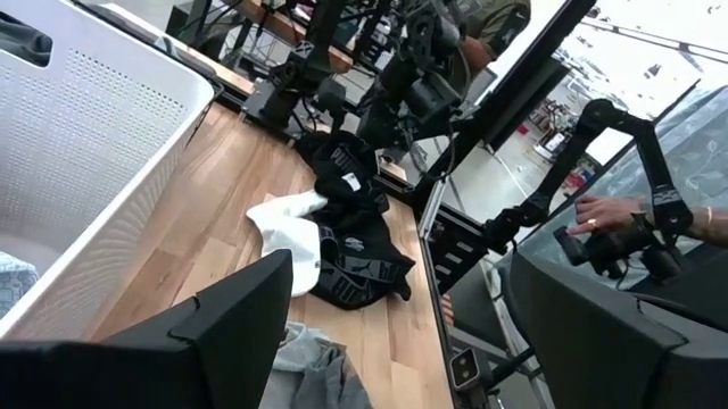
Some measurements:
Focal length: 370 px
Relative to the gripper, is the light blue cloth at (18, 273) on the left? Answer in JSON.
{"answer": true}
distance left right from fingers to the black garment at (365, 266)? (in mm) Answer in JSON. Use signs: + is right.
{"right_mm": -12}
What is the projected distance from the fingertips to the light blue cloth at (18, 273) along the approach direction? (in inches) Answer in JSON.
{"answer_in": 2.3}
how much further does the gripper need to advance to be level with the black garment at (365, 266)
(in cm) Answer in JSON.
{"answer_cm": 37.6}
